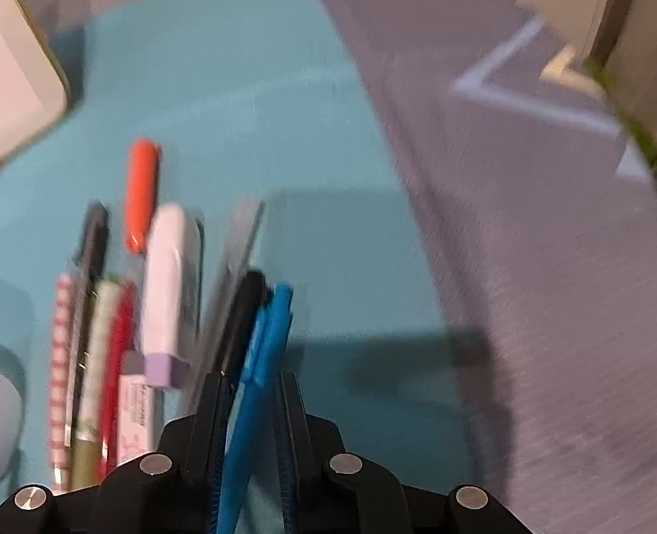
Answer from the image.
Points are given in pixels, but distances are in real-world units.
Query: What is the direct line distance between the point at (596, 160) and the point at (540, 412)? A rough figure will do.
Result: Roughly 133 mm
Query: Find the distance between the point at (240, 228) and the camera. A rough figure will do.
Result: Roughly 181 mm
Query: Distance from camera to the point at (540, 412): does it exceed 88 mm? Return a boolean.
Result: True
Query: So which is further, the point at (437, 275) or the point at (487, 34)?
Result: The point at (487, 34)
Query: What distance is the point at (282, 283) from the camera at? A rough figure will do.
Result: Roughly 169 mm
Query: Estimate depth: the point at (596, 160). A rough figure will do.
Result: Roughly 181 mm
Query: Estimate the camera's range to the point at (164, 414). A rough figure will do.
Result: Roughly 150 mm
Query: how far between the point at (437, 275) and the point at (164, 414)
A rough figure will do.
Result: Roughly 125 mm
